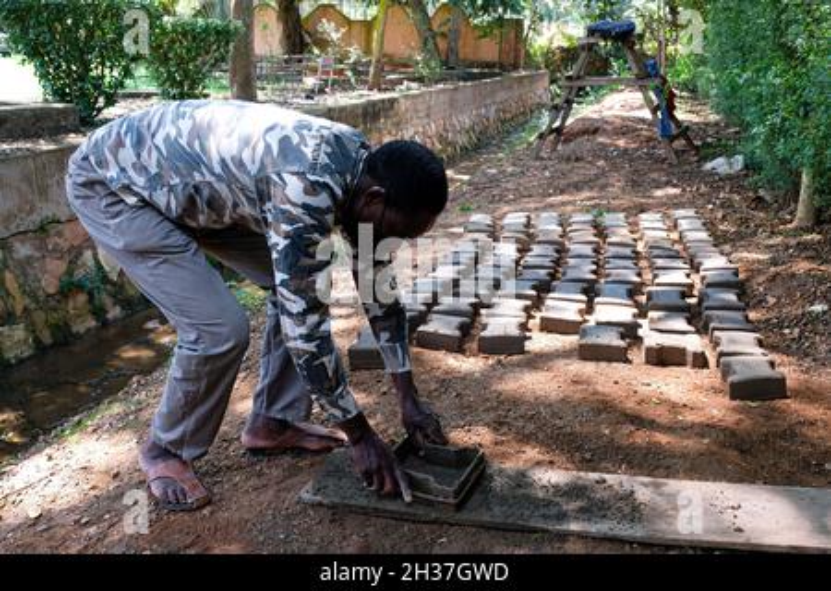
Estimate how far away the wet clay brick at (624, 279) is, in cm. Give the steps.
Edge pixels: (604, 273), (641, 281)
Real span ≈ 21.5 cm
Span in the image = √((641 - 604)² + (281 - 273)²) = 38 px
Focal length ≈ 860 px
Depth = focal length · real span / span in the image = 860 · 21.5 / 38 = 486.6 cm
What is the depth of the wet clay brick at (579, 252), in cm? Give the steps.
Edge pixels: (567, 251), (597, 253)
Real span ≈ 19.7 cm
Span in the image = √((597 - 567)² + (253 - 251)²) = 30 px
Depth = focal length · real span / span in the image = 860 · 19.7 / 30 = 564.7 cm
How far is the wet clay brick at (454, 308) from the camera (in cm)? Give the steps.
Edge pixels: (433, 306), (475, 312)
Real span ≈ 22.2 cm
Span in the image = √((475 - 433)² + (312 - 306)²) = 42 px
Depth = focal length · real span / span in the image = 860 · 22.2 / 42 = 454.6 cm
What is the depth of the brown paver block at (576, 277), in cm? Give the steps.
Edge pixels: (561, 272), (597, 277)
Real span ≈ 21.1 cm
Span in the image = √((597 - 561)² + (277 - 272)²) = 36 px
Depth = focal length · real span / span in the image = 860 · 21.1 / 36 = 504.1 cm
